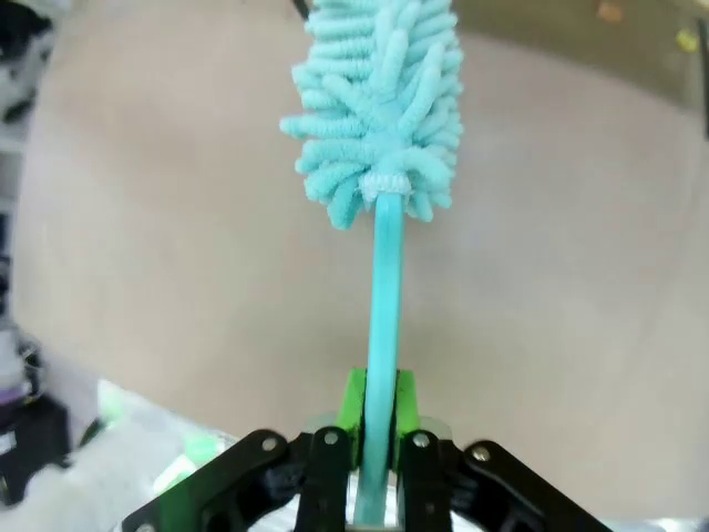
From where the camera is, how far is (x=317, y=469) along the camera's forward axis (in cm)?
9.9

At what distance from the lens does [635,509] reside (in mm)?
292

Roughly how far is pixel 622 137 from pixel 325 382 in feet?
1.12

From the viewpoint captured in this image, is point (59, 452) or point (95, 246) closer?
point (95, 246)

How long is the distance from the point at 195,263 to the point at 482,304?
26.1 centimetres

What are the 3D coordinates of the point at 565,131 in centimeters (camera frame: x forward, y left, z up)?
(28.9, -17.8, 12.1)

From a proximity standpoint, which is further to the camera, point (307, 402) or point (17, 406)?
point (17, 406)

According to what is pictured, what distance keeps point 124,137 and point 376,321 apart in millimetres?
383

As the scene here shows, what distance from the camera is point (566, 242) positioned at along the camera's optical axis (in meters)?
0.30

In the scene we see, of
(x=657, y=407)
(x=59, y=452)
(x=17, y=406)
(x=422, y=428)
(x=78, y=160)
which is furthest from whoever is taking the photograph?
(x=59, y=452)

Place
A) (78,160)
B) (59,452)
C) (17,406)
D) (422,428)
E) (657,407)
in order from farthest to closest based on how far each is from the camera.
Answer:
(59,452) > (17,406) > (78,160) > (657,407) > (422,428)

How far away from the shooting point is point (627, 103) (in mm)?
274

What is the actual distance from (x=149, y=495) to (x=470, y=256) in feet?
1.68

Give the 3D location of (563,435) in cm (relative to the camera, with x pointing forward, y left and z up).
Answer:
(30.6, -18.9, -14.3)

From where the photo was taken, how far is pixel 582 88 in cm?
28.2

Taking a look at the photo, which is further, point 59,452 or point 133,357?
point 59,452

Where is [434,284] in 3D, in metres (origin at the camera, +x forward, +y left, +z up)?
(0.320, -0.066, -0.007)

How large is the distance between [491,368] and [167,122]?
38.3 cm

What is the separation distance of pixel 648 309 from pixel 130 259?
504mm

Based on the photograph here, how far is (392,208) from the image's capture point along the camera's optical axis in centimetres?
13.3

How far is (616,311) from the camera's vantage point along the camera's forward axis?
29.1cm

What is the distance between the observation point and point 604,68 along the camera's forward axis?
27.5cm

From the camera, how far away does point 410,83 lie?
0.426 feet
